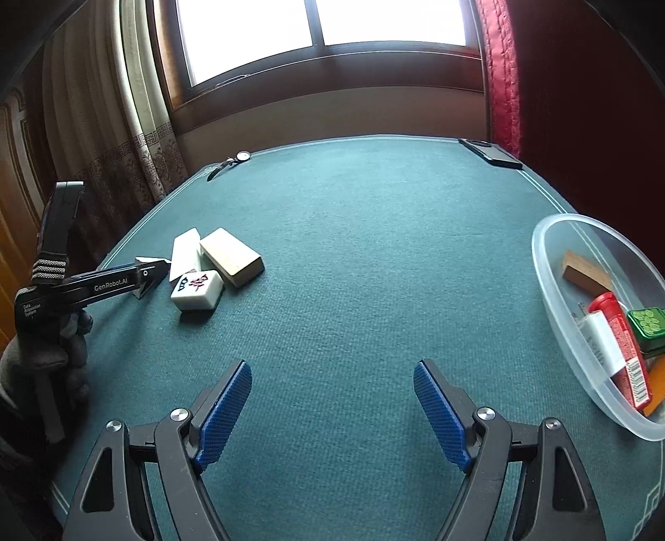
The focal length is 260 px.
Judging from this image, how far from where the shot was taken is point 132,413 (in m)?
0.132

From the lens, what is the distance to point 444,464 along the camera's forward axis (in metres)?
0.097

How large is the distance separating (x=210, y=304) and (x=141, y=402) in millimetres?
98

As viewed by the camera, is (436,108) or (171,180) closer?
(436,108)

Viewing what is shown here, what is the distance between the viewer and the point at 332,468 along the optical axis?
0.106m

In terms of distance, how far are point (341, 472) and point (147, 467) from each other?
12.8 centimetres

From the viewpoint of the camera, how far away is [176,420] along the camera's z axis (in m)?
0.065

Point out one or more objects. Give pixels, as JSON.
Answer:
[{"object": "clear bowl", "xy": [553, 300]}]

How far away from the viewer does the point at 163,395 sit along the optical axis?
14.2cm

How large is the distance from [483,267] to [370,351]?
0.117 m

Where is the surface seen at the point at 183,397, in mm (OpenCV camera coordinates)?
(-101, 70, 141)

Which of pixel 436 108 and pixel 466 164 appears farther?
pixel 436 108

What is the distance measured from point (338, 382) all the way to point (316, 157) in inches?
16.08

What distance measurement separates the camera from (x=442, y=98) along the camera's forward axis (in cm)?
50.2

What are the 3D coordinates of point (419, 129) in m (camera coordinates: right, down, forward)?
(0.238, -0.457, 0.582)

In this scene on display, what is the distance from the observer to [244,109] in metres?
0.621

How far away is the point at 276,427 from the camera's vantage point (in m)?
0.124

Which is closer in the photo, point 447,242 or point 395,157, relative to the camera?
point 447,242
